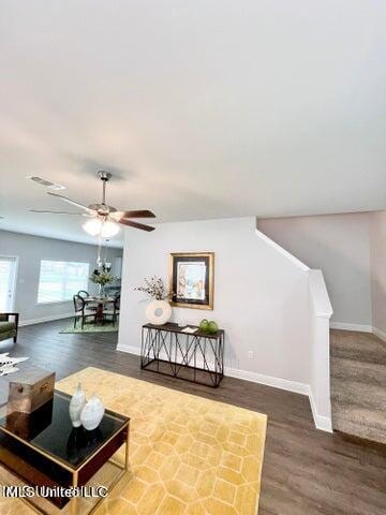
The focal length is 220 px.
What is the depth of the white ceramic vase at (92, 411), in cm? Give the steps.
Edge pixels: (99, 399), (84, 429)
Physical span: about 26.0 cm
Apparent span = sqrt((99 - 84)^2 + (429 - 399)^2) = 34 px
Depth = focal length * physical span / apparent span = 220 * 26.0 / 34 = 168.2 cm
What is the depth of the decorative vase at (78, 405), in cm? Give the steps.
Edge pixels: (81, 384), (72, 426)
Physical span: about 34.0 cm
Apparent span = sqrt((81 - 72)^2 + (426 - 384)^2) = 43 px
Depth = focal length * physical span / apparent span = 220 * 34.0 / 43 = 174.0 cm
